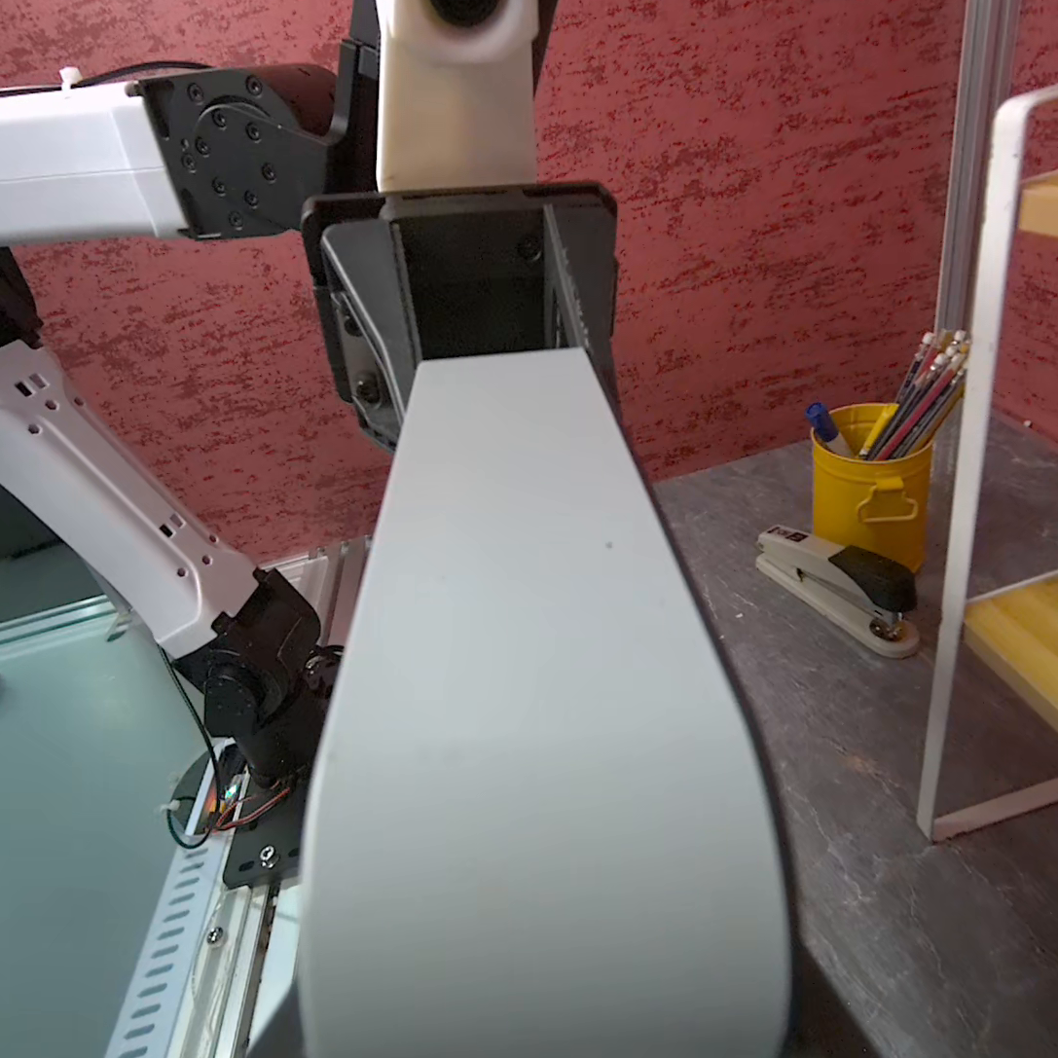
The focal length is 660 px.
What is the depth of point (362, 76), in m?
0.263
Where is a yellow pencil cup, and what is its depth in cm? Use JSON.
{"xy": [865, 497], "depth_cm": 51.5}
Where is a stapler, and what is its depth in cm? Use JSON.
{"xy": [858, 587], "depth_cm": 50.0}
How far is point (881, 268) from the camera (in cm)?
74.6
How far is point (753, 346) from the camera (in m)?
0.766
